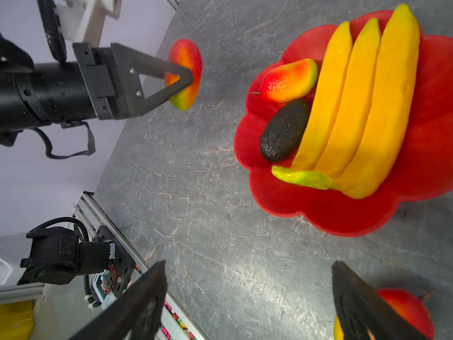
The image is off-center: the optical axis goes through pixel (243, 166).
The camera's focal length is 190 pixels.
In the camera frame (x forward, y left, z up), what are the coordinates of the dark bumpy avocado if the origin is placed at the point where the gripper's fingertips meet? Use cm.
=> (15.2, -4.3, 8.1)
